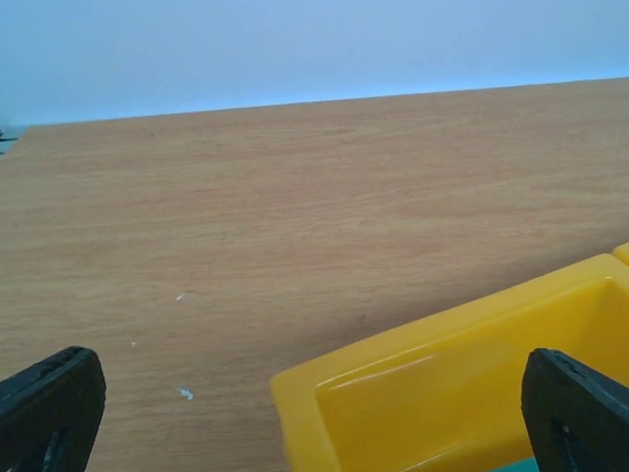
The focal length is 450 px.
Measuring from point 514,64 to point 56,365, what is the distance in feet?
1.65

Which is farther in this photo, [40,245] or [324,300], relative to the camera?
[40,245]

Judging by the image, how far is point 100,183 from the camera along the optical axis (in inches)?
13.67

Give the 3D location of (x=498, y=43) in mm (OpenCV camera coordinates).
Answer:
(187, -196, 448)

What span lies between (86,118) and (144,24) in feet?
0.41

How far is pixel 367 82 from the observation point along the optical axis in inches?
18.29

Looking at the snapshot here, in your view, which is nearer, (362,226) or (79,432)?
(79,432)

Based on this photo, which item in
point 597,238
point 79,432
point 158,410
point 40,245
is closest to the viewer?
point 79,432

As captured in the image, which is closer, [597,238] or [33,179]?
[597,238]

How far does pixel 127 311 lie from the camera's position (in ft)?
0.80

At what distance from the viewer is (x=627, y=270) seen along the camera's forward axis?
14.0cm

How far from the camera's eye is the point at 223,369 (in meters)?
0.21

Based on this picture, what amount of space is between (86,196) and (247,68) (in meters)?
0.21

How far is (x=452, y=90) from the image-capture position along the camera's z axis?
477mm

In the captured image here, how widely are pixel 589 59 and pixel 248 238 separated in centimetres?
42.3

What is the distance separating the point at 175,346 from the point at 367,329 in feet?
0.32

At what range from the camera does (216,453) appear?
0.18 metres

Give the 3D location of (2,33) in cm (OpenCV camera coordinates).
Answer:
(-29.3, -19.0, 40.8)

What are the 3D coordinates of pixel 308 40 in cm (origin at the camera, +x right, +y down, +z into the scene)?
(-0.6, -19.1, 43.2)

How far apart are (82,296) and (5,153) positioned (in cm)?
23.1

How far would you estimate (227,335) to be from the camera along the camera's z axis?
0.746 ft

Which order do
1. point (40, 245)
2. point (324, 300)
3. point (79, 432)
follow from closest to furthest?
point (79, 432) < point (324, 300) < point (40, 245)

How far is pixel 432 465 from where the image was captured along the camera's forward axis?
17.6 cm
